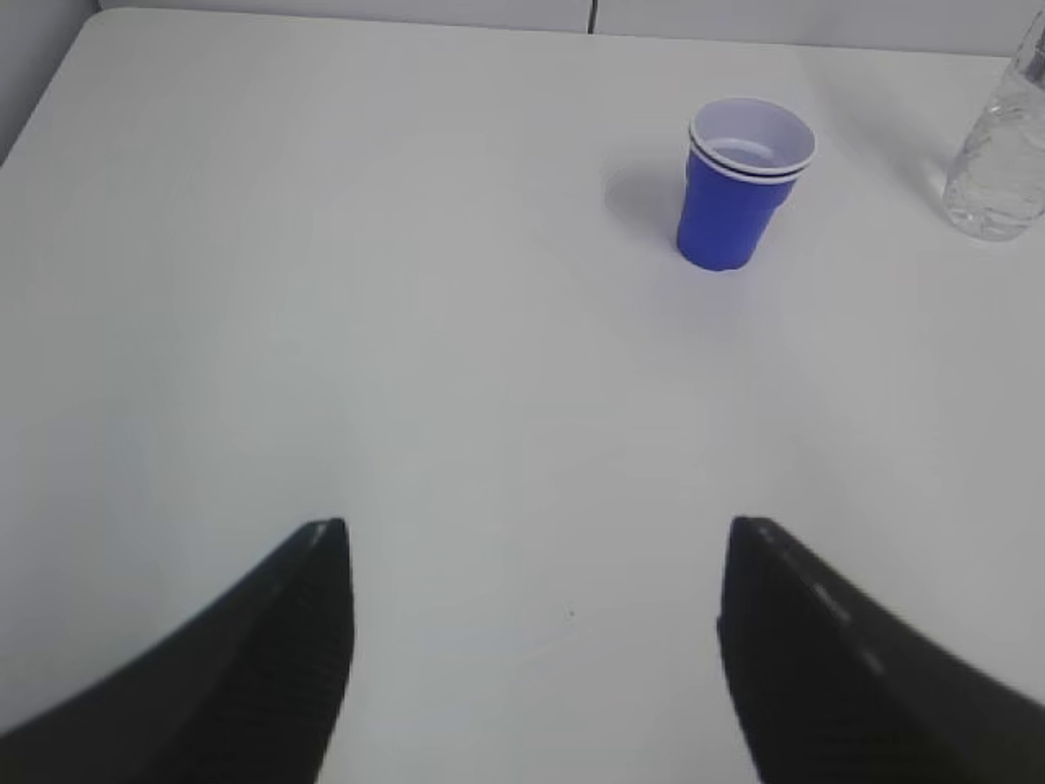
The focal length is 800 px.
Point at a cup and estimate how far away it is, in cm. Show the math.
Pixel: (753, 147)
Opposite edges: (682, 252), (773, 105)
Size in the image = √((773 - 682)² + (252 - 105)²) = 173 px
True size ≈ 10.5 cm
Distance from the camera = focal length × true size / size in the image = 800 × 10.5 / 173 = 48.6 cm
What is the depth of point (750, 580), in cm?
11.0
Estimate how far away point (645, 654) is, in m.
0.354
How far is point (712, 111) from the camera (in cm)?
50.1
